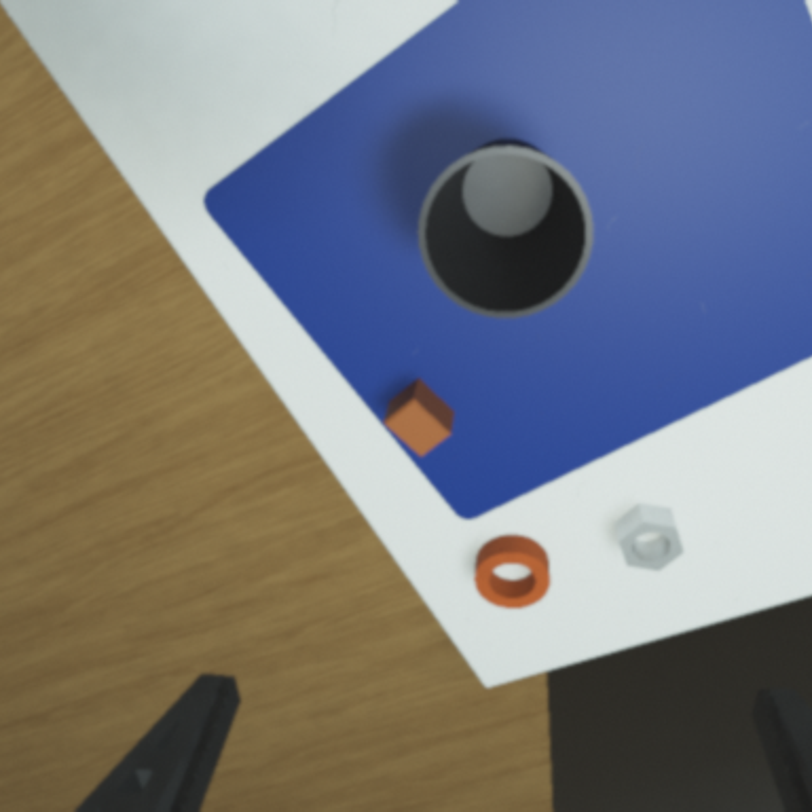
tool tip to the roll of tape @ 504,586 ... 16.6 inches
tool tip to the block @ 419,417 ... 12.7 inches
tool tip to the nut @ 652,548 ... 16.1 inches
tool tip to the cup @ 506,231 ... 12.4 inches
tool tip to the spot at 81,94 ... 15.3 inches
